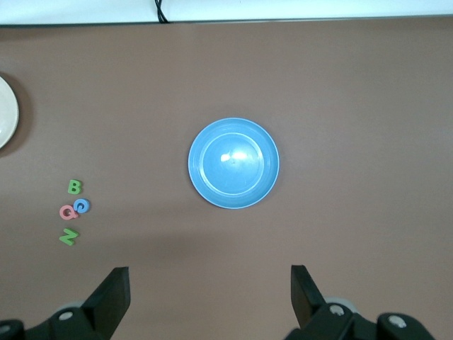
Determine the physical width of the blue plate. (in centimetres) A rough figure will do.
about 20 cm
